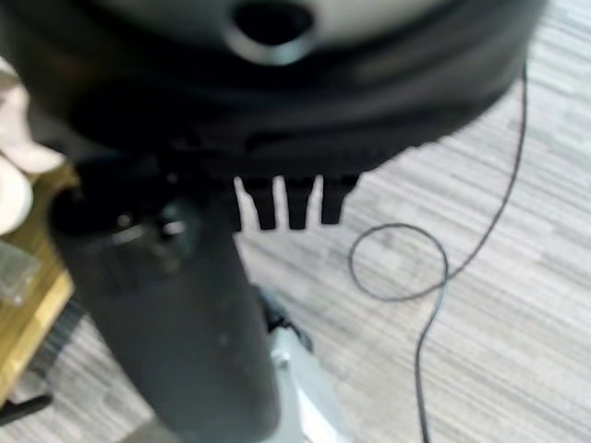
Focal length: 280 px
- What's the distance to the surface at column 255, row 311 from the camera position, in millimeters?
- 80 mm
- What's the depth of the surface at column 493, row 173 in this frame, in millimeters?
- 541 mm
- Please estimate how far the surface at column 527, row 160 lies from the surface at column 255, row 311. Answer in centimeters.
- 67.5 cm
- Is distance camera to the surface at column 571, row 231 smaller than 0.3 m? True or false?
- false
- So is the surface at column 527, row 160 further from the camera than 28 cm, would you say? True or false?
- true
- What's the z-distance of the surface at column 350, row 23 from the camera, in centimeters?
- 4.1 cm
